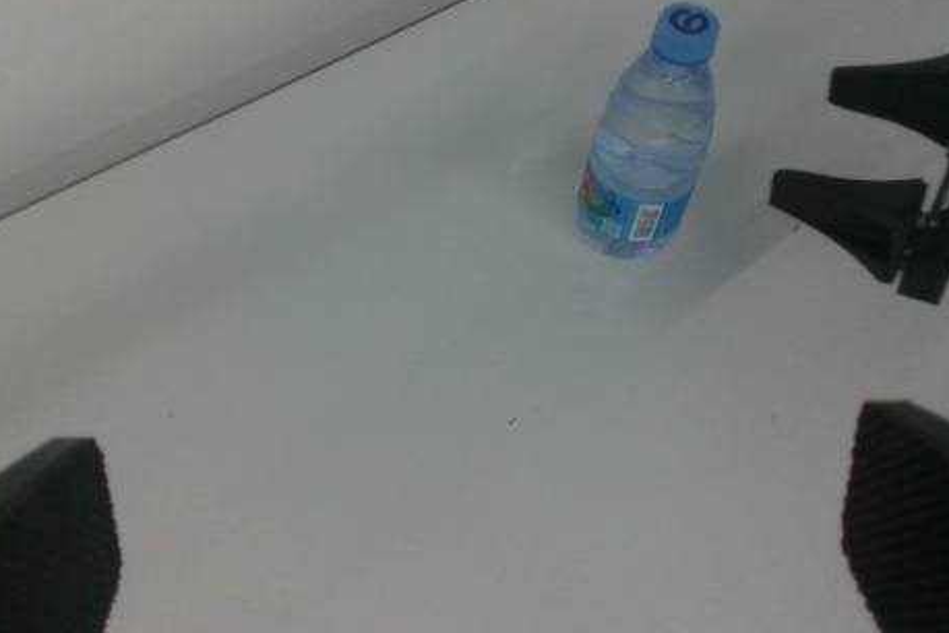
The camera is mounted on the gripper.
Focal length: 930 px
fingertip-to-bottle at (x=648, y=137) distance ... 0.408 meters
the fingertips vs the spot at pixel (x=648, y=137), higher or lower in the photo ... lower
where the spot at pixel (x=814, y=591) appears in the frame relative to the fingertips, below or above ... below
